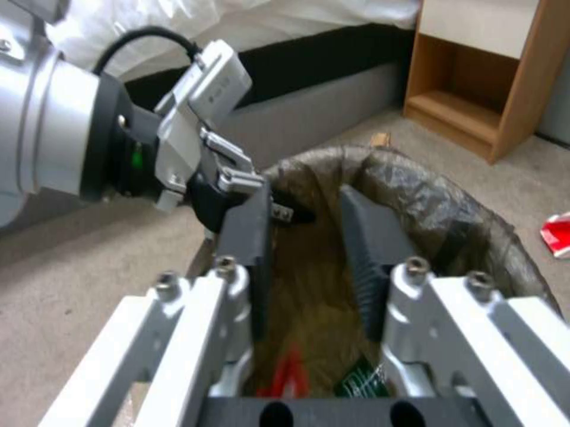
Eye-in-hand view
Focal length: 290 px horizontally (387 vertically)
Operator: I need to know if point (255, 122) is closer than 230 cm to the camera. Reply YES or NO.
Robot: YES.
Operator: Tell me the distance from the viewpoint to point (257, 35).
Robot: About 80.1 cm.
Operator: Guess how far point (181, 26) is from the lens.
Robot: About 68.9 cm.
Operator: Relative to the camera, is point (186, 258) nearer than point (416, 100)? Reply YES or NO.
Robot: YES.
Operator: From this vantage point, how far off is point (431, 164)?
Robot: About 97.7 cm.
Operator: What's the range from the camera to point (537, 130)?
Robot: About 104.9 cm.
